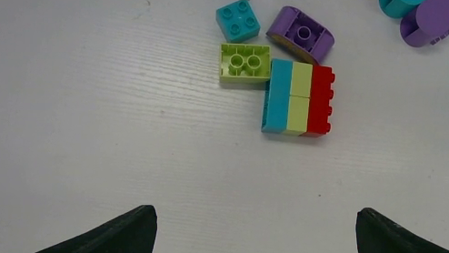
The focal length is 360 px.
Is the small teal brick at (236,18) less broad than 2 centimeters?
nope

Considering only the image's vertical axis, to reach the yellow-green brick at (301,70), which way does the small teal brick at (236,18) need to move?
down

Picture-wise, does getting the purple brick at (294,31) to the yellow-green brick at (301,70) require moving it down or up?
down

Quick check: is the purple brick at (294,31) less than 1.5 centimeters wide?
nope

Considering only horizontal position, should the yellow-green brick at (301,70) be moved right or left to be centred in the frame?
left

